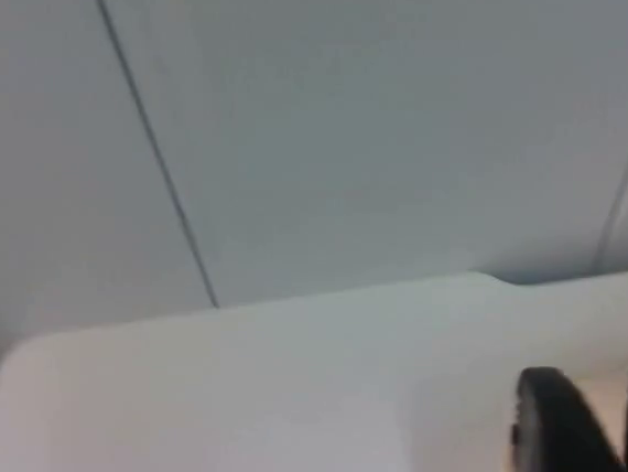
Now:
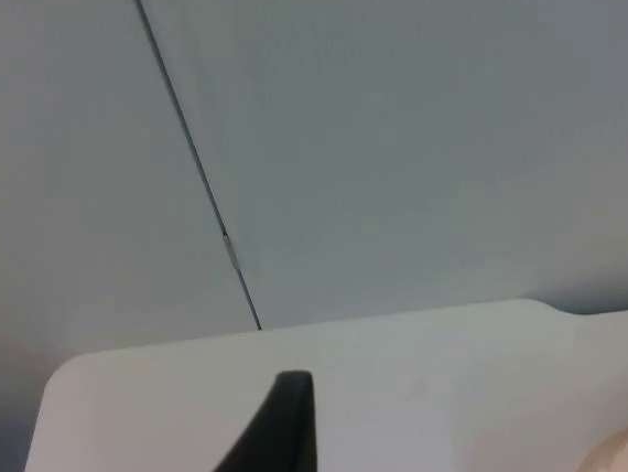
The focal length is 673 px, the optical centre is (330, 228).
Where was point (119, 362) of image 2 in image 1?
[76, 344]
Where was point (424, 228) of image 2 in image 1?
[374, 205]
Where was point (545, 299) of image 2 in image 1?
[491, 271]
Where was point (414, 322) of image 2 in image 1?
[367, 297]
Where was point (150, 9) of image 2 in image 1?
out of view
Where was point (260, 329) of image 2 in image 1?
[216, 306]
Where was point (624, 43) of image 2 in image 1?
[556, 24]
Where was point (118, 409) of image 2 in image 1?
[76, 390]
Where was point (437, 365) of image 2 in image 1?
[389, 337]
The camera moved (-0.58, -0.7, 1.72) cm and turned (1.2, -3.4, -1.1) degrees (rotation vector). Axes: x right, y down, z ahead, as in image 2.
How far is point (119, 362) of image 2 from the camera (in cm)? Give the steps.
Same point in image 1: (76, 344)
Lens distortion: small
With the camera's turn undone = (76, 344) rotated by (-1.2, 3.4, 1.1) degrees = (118, 352)
Shift in y = 352 - 362 = -10 px
Pixels from centre = 352 - 228 = 124 px
Depth = (focal length * move down - pixels from centre * move ahead) / shift = (673 * (-0.7) - 124 * 1.72) / (-10) = (-471.1 - 213.28) / (-10) = -684.38 / (-10) = 68.4 cm
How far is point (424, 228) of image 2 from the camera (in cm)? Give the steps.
Same point in image 1: (374, 205)
Lens distortion: small
With the camera's turn undone = (374, 205) rotated by (-1.2, 3.4, 1.1) degrees = (415, 220)
Shift in x = 415 - 424 = -9 px, too small to triangulate
Estimated depth ≈ 58.5 cm
